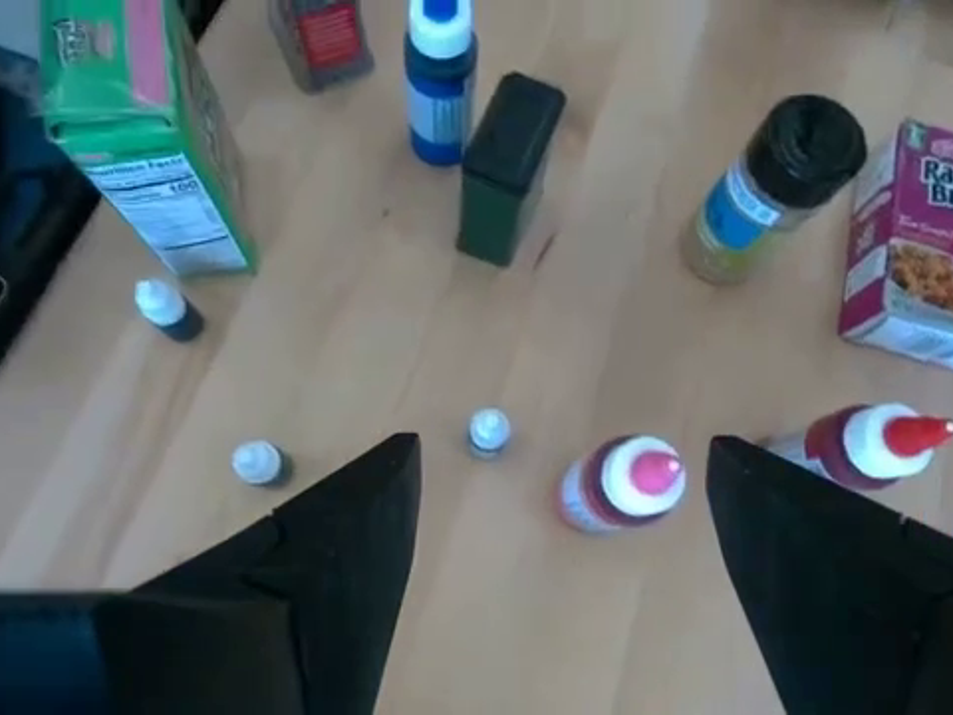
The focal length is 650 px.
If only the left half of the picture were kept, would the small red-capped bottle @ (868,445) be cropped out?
Yes
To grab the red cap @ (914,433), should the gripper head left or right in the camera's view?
Right
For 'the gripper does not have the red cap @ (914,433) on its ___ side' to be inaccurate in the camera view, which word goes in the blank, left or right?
Right
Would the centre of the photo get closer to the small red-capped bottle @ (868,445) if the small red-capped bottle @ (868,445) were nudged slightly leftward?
Yes
